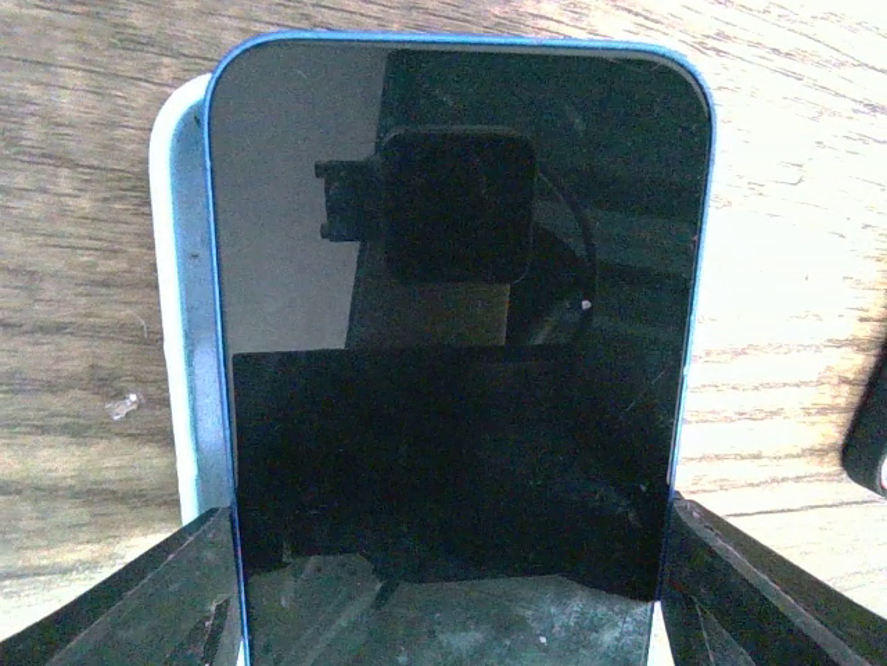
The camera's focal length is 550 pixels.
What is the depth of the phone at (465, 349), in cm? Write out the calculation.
Physical span ≈ 6.9 cm
Opposite edges: (222, 349), (686, 349)
Span in pixels = 686 - 222 = 464 px
Distance from the camera = focal length · physical span / span in pixels = 550 · 6.9 / 464 = 8.2 cm
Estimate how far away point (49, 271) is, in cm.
8.4
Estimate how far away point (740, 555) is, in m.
0.07
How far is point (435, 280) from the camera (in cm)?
7.7
